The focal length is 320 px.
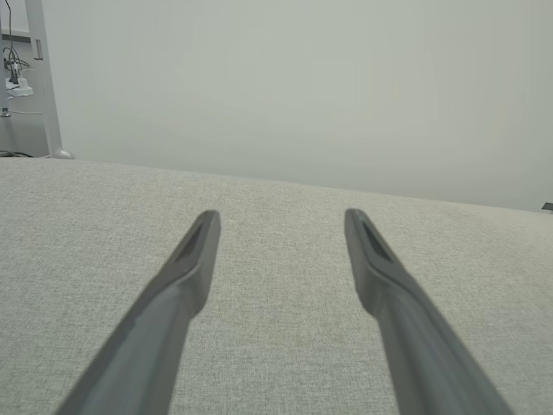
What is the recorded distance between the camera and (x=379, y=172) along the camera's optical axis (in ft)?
2.329

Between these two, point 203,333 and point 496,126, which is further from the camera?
point 496,126

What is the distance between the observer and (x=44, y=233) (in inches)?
10.84

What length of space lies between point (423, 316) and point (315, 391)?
166 mm

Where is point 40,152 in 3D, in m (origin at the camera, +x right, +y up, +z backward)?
(-0.849, 0.200, -1.093)

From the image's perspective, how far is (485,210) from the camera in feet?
1.707

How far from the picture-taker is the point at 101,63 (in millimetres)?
553

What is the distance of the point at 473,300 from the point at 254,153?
1.573ft

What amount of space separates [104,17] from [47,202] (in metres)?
0.380

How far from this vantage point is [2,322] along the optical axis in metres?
0.202

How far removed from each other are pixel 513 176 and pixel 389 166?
309mm

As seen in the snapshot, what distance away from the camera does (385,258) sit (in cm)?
8.4

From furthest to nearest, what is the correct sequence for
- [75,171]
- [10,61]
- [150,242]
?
[10,61] > [75,171] > [150,242]

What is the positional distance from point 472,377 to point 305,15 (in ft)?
1.944

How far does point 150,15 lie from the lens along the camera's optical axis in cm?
51.4

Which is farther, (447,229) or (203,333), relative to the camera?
(447,229)

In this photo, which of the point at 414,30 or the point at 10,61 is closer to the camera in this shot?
the point at 414,30

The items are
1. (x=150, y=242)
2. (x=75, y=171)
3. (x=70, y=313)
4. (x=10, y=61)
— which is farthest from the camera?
(x=10, y=61)

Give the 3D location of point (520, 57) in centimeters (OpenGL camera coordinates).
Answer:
(46.5, 28.7, -58.7)

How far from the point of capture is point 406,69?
58.7 centimetres

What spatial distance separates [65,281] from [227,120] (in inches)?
17.95

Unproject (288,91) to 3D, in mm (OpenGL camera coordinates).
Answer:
(24, 224, -598)

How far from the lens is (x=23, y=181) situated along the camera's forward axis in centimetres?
34.3
